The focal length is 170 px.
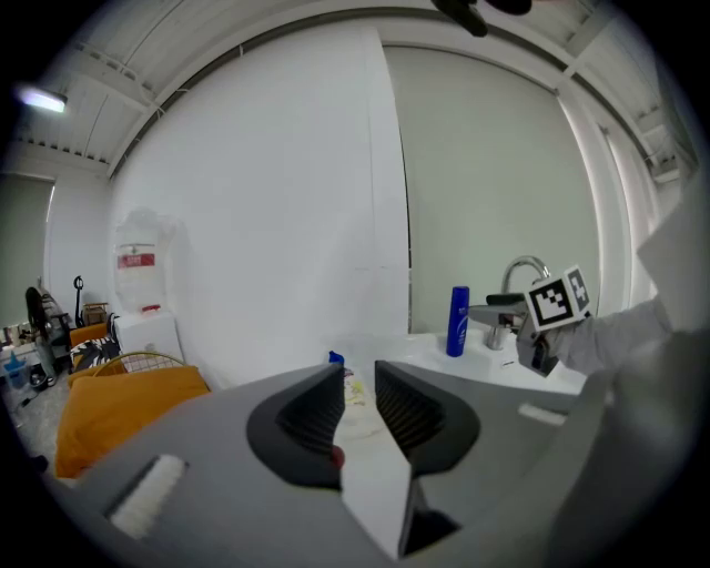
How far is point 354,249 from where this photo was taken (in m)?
0.45

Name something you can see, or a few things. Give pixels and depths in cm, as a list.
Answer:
- bottle (456,321): 36.1 cm

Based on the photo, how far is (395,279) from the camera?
0.44 m

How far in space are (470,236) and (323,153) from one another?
0.59m

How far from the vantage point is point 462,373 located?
32.4 centimetres

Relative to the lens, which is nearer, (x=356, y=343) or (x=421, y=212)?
(x=356, y=343)

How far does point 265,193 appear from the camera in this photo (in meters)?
0.47

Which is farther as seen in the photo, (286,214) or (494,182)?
(494,182)

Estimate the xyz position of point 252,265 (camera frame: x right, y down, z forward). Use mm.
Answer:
(-343, -55, 486)

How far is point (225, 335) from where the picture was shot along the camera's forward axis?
0.52m

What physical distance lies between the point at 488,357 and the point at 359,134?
0.74m

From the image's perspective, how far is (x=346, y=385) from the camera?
25.3 centimetres

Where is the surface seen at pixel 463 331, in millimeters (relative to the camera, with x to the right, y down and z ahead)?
(256, 119, 362)

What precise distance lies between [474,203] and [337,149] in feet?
1.77

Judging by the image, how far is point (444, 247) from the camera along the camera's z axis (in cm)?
56.7

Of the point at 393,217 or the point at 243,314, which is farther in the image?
the point at 243,314

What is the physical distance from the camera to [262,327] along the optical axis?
49.6 centimetres

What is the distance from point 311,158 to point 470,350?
741 millimetres
